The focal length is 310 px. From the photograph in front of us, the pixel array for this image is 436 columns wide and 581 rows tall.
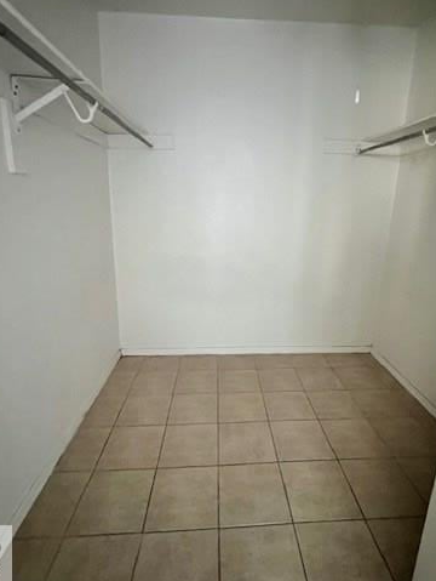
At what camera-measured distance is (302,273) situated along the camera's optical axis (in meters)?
2.45

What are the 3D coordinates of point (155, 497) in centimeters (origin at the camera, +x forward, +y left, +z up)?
(143, 27, -91)

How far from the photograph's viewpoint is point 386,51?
2.04 meters

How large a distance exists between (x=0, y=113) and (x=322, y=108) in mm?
1919

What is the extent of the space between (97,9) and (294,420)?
9.18 feet

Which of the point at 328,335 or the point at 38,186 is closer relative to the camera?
the point at 38,186

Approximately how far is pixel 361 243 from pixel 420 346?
0.85 meters

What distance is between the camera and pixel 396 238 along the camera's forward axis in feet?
7.40

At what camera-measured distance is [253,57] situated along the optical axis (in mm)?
2048

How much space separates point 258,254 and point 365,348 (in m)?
1.26

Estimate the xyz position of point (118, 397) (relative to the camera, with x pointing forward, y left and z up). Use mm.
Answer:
(2136, 651, -701)

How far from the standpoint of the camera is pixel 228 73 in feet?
6.81

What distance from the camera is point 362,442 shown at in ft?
5.59

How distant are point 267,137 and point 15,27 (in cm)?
159

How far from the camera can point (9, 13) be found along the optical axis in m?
0.81

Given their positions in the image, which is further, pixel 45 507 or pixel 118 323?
pixel 118 323

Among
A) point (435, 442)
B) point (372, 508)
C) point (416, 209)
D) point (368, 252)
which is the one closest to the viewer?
point (372, 508)

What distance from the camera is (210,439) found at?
5.72 ft

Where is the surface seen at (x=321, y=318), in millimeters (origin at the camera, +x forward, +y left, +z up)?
(2564, -870, -228)

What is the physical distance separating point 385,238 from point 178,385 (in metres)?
1.92

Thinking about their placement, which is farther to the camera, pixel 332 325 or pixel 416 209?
pixel 332 325

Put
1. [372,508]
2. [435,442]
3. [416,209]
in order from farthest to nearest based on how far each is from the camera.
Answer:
1. [416,209]
2. [435,442]
3. [372,508]

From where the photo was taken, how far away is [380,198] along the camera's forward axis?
230 centimetres
